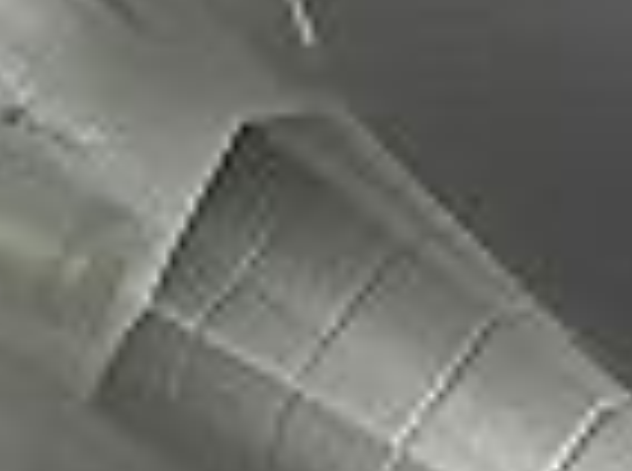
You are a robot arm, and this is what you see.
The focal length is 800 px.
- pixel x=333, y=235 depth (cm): 56.6
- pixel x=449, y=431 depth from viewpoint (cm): 51.1
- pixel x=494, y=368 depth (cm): 51.9
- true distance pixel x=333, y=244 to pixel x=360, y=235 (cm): 2.0
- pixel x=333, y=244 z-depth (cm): 56.7
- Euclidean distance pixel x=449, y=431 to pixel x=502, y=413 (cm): 3.6
